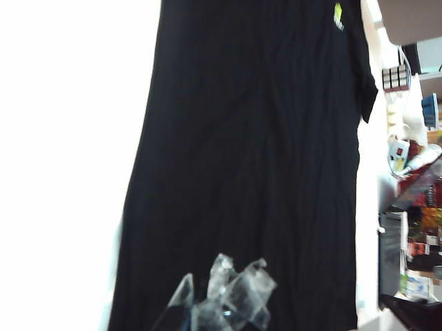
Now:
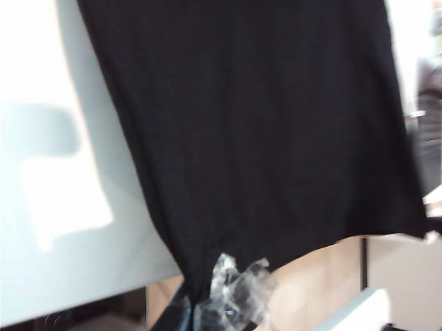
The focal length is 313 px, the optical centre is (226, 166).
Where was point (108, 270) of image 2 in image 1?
out of view
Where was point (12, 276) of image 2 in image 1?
out of view
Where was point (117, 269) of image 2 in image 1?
out of view
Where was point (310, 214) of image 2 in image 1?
out of view
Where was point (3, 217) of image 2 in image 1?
out of view
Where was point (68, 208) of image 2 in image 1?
out of view
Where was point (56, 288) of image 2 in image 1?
out of view
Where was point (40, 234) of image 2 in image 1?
out of view
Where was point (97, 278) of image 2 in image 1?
out of view
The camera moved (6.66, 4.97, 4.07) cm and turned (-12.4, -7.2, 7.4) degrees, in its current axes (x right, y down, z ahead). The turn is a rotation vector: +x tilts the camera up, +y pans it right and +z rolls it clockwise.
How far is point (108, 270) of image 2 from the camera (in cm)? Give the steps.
Match in image 1: out of view, so can't triangulate
Depth ≈ 18.0 cm
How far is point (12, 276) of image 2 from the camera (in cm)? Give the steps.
Match in image 1: out of view, so can't triangulate
Depth ≈ 14.6 cm
